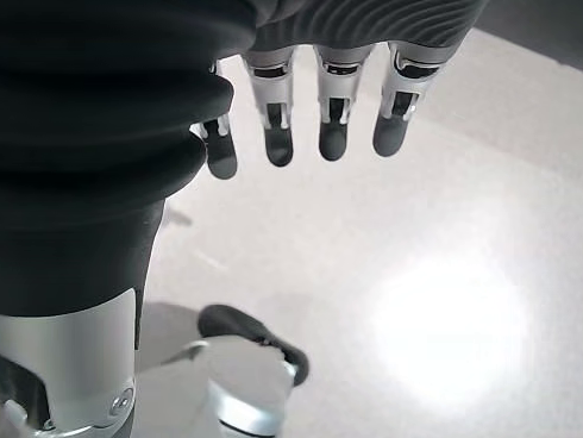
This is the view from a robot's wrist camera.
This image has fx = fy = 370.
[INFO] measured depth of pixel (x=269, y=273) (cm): 59.5
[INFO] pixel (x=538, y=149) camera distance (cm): 58.0
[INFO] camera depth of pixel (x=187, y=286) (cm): 60.3
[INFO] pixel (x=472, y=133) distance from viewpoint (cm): 59.0
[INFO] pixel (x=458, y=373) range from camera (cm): 55.8
